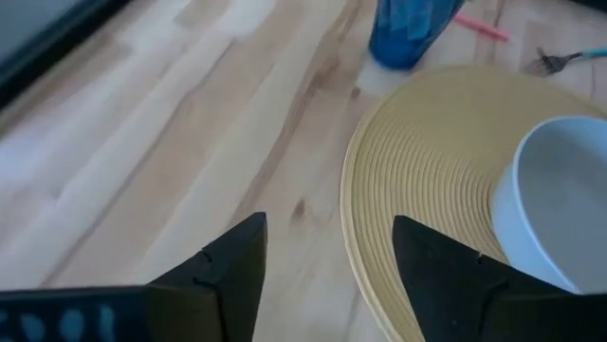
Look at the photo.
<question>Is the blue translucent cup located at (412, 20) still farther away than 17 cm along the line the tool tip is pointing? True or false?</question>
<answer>True.</answer>
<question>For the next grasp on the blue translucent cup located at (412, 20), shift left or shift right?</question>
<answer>Right.</answer>
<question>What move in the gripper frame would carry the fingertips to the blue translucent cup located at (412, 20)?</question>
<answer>9.1 cm right, 9.4 cm up, 23.1 cm forward.</answer>
